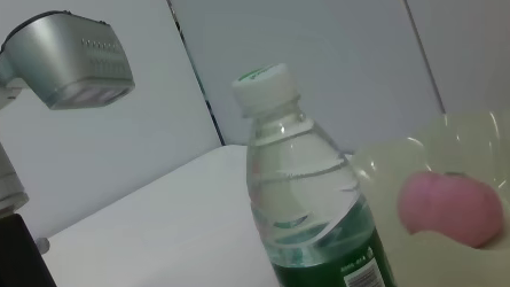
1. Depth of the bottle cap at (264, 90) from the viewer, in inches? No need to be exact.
14 in
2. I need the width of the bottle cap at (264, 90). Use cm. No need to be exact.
2 cm
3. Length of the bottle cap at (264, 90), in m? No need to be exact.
0.03 m
